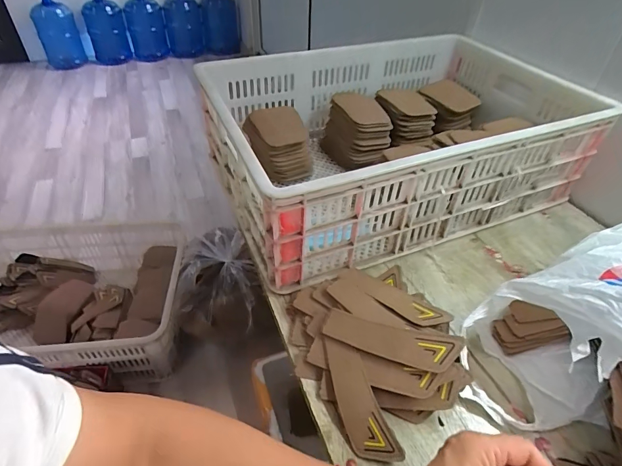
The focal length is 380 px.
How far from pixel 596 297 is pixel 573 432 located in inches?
6.31

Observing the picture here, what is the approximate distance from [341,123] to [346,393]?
55.3cm

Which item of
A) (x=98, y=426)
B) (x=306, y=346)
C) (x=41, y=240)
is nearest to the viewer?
(x=98, y=426)

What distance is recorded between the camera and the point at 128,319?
107.3cm

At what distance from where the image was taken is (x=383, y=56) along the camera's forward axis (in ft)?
2.79

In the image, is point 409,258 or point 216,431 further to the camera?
point 409,258

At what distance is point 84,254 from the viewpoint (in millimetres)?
1290

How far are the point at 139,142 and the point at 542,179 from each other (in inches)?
91.82

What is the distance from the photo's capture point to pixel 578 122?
58.6 centimetres

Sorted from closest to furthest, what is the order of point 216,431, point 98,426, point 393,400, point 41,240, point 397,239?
point 98,426 < point 216,431 < point 393,400 < point 397,239 < point 41,240

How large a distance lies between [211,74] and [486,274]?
0.62 m

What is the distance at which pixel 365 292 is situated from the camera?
1.696 ft

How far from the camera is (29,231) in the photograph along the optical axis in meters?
1.24

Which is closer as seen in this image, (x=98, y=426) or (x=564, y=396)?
(x=98, y=426)

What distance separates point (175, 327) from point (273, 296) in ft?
1.90

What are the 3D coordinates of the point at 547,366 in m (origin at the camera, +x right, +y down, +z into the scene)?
(0.292, 0.165, 0.482)

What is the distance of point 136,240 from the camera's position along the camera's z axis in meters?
1.27

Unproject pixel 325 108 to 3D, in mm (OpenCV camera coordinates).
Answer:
(33, -292, 890)

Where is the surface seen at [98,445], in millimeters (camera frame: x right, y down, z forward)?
(-139, 138, 248)

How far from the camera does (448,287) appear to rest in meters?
0.58

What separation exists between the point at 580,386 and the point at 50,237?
143.5cm

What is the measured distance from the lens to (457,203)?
603 mm
